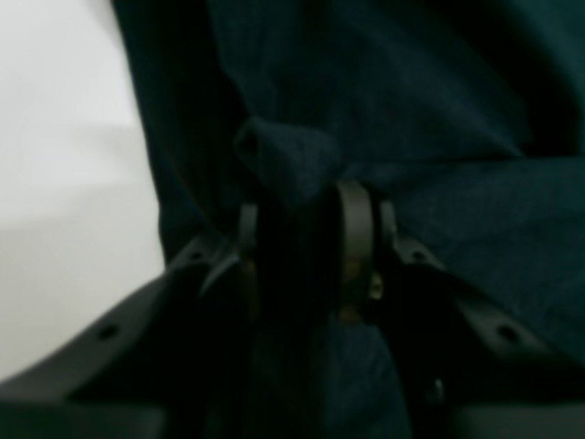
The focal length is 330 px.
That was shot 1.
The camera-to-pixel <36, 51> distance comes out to 11.2 centimetres.
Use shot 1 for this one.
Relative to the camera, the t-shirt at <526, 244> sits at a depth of 12.7 centimetres.
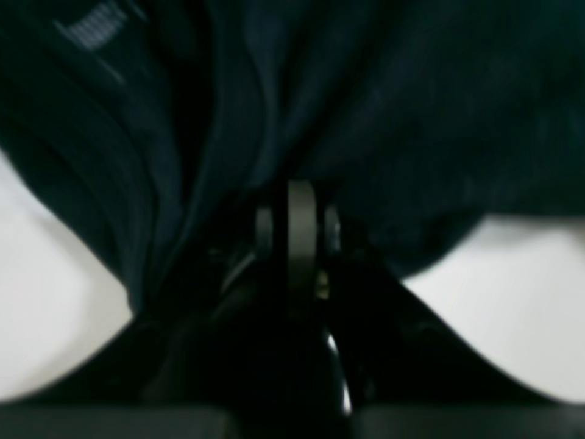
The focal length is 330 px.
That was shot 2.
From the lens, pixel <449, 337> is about 6.1 centimetres away.
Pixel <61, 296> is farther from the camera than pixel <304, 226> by 2.5 centimetres.
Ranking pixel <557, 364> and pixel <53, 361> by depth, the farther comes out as pixel <557, 364>.
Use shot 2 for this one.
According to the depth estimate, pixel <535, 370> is 16.5 centimetres from the camera.
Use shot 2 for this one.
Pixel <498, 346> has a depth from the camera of 16.0 centimetres.
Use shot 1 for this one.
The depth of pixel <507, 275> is 12.6 centimetres.
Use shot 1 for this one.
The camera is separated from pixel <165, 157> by 11.0 centimetres.
